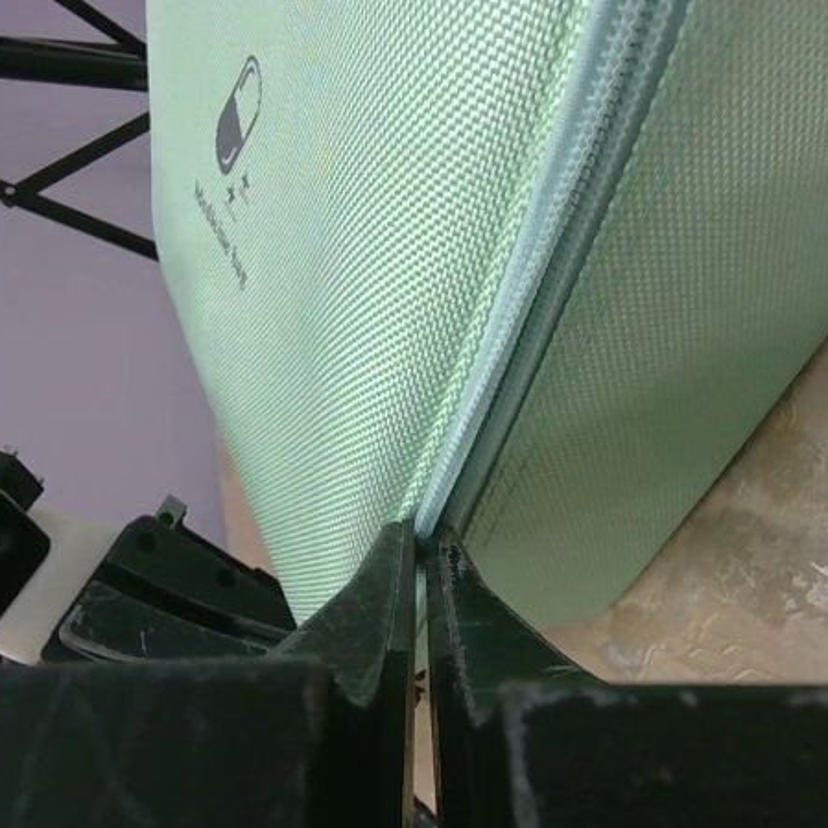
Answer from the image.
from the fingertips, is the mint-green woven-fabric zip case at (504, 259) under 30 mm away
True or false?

False.

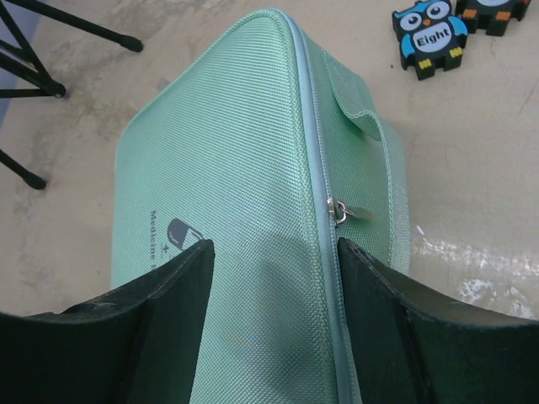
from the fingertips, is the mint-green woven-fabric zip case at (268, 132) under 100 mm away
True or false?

True.

